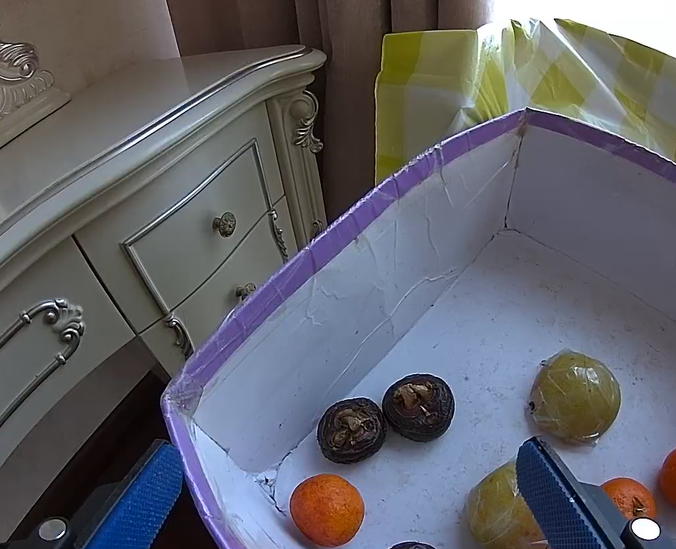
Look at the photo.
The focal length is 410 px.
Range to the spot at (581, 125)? 24.3 cm
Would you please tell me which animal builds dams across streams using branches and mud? Beavers build dams across streams using branches and mud.
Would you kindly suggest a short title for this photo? Fruit in a Purple-Rimmed Box
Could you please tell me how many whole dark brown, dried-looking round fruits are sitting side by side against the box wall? There are two of them sitting side by side.
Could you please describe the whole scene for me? An open white box with a purple rim holds several round fruits, including orange, yellowish-green and dark brown ones. Beside it stands an ornate cream dresser with decorative metal handles, with a brown curtain and a yellow-and-white checked covering behind. Blue gripper fingers reach in from the bottom of the view.
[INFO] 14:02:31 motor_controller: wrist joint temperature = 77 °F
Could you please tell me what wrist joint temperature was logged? 77 °F
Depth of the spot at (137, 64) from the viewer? 66.3 cm
